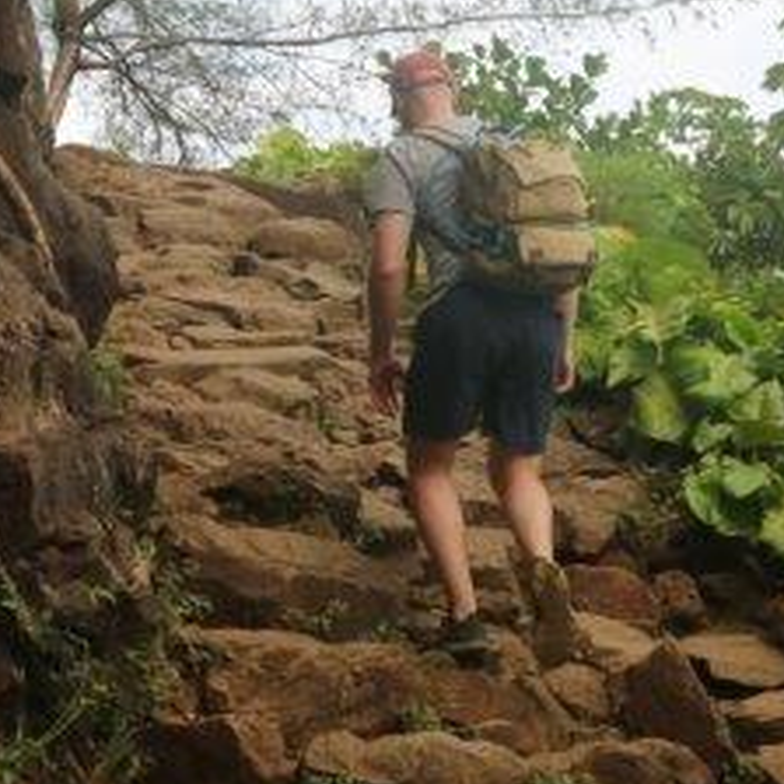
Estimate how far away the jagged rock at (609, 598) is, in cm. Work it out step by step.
Opposite edges: (568, 578), (659, 605)
Physical span: about 36.2 cm
Span in the image = sqrt((659 - 568)^2 + (605 - 578)^2) = 95 px
Focal length: about 2280 px
Depth = focal length * physical span / span in the image = 2280 * 36.2 / 95 = 868.8 cm
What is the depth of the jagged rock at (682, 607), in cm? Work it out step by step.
Opposite edges: (671, 570), (688, 634)
Physical span: about 25.6 cm
Span in the image = sqrt((688 - 671)^2 + (634 - 570)^2) = 66 px
Depth = focal length * physical span / span in the image = 2280 * 25.6 / 66 = 884.4 cm
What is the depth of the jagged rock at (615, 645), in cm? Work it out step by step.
Opposite edges: (574, 617), (651, 651)
Physical span: about 29.9 cm
Span in the image = sqrt((651 - 574)^2 + (651 - 617)^2) = 84 px
Depth = focal length * physical span / span in the image = 2280 * 29.9 / 84 = 811.6 cm
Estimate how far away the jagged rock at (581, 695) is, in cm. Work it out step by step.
Opposite edges: (546, 685), (607, 685)
Physical span: about 20.2 cm
Span in the image = 607 - 546 = 61 px
Depth = focal length * physical span / span in the image = 2280 * 20.2 / 61 = 755.0 cm
